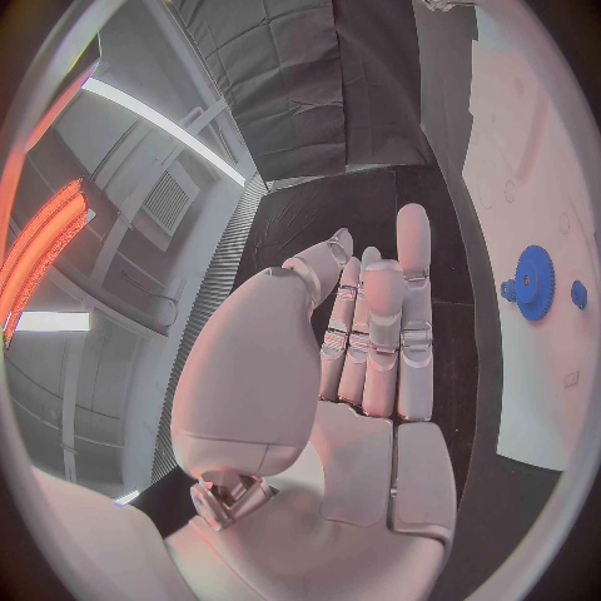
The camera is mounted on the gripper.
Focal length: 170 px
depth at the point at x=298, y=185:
121.1 cm
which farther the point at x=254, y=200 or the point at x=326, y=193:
the point at x=254, y=200
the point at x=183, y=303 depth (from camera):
135.6 cm
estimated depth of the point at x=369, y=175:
95.8 cm
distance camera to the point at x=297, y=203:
113.9 cm
